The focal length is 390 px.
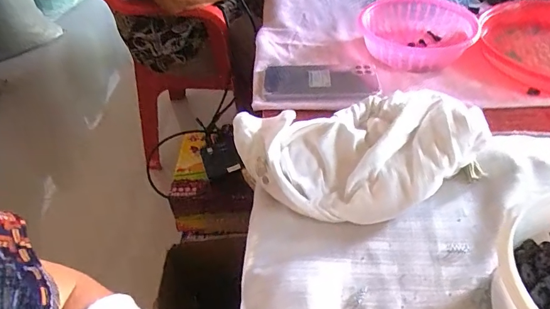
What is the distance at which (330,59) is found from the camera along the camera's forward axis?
636 mm

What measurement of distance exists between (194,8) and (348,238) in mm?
618

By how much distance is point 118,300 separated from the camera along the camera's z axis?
29.0 cm

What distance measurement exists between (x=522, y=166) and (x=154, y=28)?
776mm

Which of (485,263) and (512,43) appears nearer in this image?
(485,263)

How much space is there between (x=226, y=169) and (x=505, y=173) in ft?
1.74

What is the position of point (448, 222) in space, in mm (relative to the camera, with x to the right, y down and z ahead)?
(175, 69, 396)

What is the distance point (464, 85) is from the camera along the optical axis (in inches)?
22.17

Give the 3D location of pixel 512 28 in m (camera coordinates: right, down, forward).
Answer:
(0.393, -0.208, 0.650)

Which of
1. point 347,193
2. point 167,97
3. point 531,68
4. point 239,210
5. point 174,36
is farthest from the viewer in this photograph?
point 167,97

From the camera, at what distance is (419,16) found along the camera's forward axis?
2.278 feet

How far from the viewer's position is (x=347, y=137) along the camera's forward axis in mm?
417

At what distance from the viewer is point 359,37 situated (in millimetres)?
706

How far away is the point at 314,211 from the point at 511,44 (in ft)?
1.52

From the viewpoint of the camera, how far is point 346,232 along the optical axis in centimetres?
39.1

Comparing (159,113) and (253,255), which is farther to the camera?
(159,113)

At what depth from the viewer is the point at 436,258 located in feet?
1.20

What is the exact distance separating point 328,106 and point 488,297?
0.30 meters

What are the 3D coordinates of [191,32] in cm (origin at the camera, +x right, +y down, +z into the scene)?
(-18.8, -27.3, 87.9)

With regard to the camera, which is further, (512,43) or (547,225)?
(512,43)

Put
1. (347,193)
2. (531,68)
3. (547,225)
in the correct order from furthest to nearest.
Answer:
(531,68) → (347,193) → (547,225)

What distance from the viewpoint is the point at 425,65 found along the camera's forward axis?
0.57 metres

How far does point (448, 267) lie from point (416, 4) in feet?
1.64
